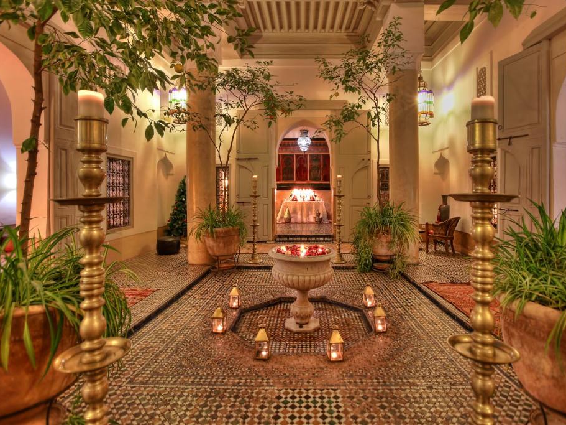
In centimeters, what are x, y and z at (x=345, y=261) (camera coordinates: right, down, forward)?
(108, 84, 537)

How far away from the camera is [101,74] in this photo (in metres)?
1.58

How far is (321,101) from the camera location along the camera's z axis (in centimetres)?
786

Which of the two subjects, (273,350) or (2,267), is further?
(273,350)

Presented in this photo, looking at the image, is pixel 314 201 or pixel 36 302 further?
pixel 314 201

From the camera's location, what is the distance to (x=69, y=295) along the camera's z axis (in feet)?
4.13

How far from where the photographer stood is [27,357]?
1079 mm

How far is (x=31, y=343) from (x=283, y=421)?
1.24 meters

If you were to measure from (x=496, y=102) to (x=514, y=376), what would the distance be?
424cm

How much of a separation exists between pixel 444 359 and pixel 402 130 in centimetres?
387

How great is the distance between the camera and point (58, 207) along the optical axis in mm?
4217

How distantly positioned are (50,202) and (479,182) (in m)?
4.69

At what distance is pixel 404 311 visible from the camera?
318cm

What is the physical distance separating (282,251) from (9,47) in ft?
12.1

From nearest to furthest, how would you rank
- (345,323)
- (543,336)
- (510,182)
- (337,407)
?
1. (543,336)
2. (337,407)
3. (345,323)
4. (510,182)

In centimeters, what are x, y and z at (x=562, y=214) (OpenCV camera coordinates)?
(130, 1, 142)

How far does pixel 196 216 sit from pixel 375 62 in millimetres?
3788

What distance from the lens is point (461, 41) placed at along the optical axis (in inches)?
37.2

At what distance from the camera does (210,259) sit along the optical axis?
540cm

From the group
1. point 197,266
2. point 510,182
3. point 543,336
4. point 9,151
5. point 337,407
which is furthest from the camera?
point 9,151

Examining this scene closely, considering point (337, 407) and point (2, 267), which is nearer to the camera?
point (2, 267)

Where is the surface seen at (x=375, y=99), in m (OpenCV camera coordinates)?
(1.55, -1.89, 5.20)

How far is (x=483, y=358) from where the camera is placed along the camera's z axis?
0.90 meters
